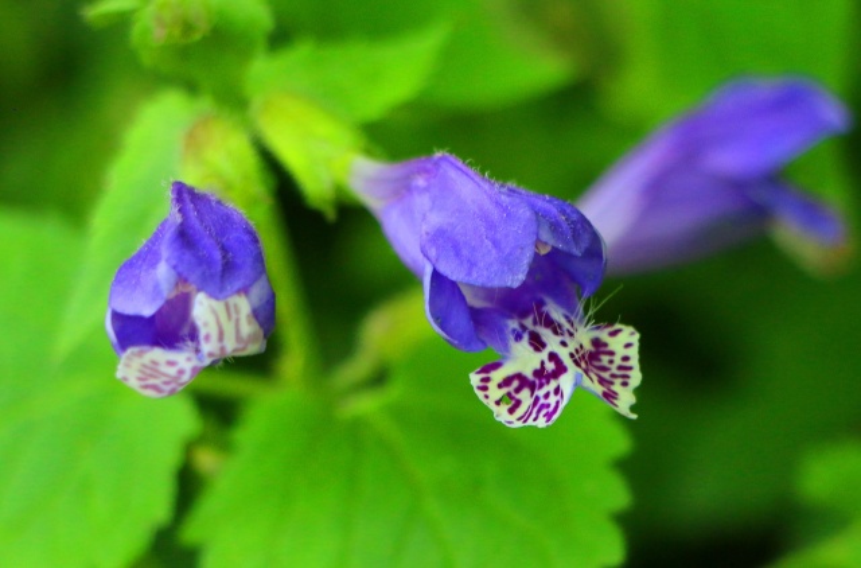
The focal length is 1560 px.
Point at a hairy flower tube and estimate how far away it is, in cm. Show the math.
Location: (503, 283)
Endpoints: (366, 159), (624, 415)
Apparent size = sqrt((624 - 366)^2 + (415 - 159)^2) = 363 px
Actual size: about 3.3 cm
Distance from the camera = focal length * actual size / apparent size = 1560 * 3.3 / 363 = 14.2 cm
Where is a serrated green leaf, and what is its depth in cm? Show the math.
Location: (128, 209)
Endpoints: (61, 357), (176, 93)
Apparent size = sqrt((176 - 61)^2 + (357 - 93)^2) = 288 px
Actual size: about 3.1 cm
Distance from the camera = focal length * actual size / apparent size = 1560 * 3.1 / 288 = 16.8 cm
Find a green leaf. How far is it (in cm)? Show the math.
Location: (416, 479)
Endpoints: (206, 495), (618, 475)
Apparent size = sqrt((618 - 206)^2 + (495 - 475)^2) = 412 px
Actual size: about 4.5 cm
Distance from the camera = focal length * actual size / apparent size = 1560 * 4.5 / 412 = 17.0 cm
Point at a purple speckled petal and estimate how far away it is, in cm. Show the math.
Location: (558, 368)
Endpoints: (472, 386), (637, 351)
Apparent size = sqrt((637 - 472)^2 + (386 - 351)^2) = 169 px
Actual size: about 1.5 cm
Distance from the camera = focal length * actual size / apparent size = 1560 * 1.5 / 169 = 13.8 cm
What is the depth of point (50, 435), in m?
0.177
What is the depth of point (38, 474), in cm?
17.2
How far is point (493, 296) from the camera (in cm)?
14.6
